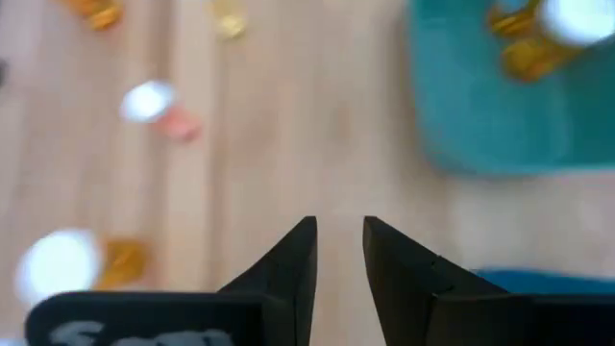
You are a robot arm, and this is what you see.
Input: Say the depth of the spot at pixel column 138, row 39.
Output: 290 millimetres
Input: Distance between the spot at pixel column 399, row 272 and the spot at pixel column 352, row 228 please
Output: 174 millimetres
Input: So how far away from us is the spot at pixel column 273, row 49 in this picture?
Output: 280 millimetres
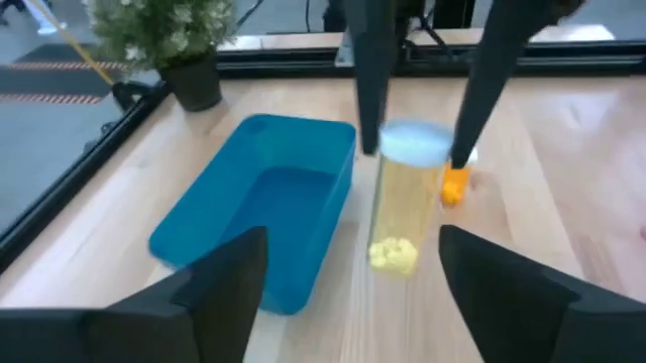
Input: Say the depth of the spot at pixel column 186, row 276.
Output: 70 millimetres
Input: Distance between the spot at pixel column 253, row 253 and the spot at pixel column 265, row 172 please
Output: 300 millimetres
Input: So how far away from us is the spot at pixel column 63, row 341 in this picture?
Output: 36 millimetres
